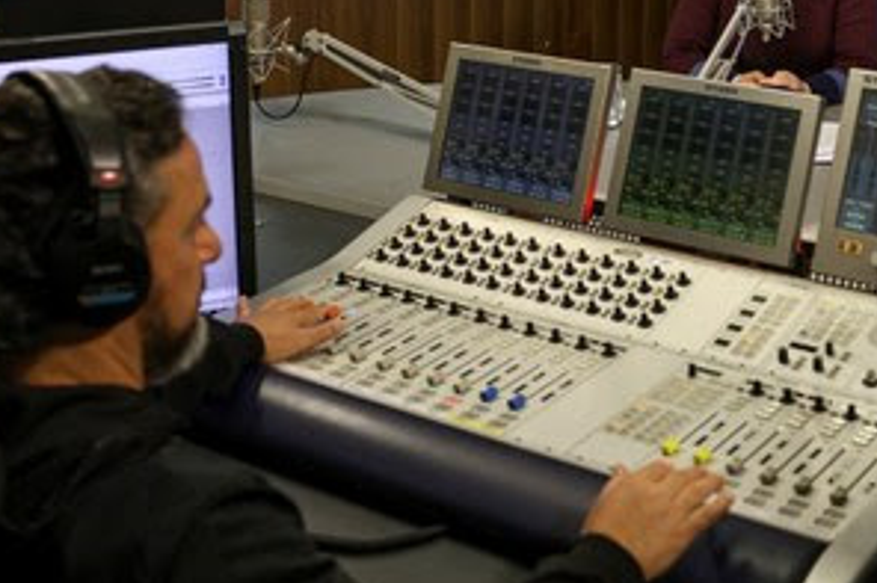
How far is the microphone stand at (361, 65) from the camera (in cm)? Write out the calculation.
Edge pixels: (301, 37), (440, 102)
Actual size ≈ 28.3 cm
Size in the image = √((440 − 301)² + (102 − 37)²) = 153 px
Focal length ≈ 1530 px
Depth = focal length × actual size / size in the image = 1530 × 28.3 / 153 = 283.0 cm
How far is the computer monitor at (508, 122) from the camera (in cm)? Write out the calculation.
Edge pixels: (435, 115), (602, 147)
Actual size ≈ 24.1 cm
Size in the image = √((602 − 435)² + (147 − 115)²) = 170 px
Depth = focal length × actual size / size in the image = 1530 × 24.1 / 170 = 216.9 cm
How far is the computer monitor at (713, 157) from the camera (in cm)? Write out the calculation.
Edge pixels: (615, 150), (809, 185)
Actual size ≈ 25.6 cm
Size in the image = √((809 − 615)² + (185 − 150)²) = 197 px
Depth = focal length × actual size / size in the image = 1530 × 25.6 / 197 = 198.8 cm
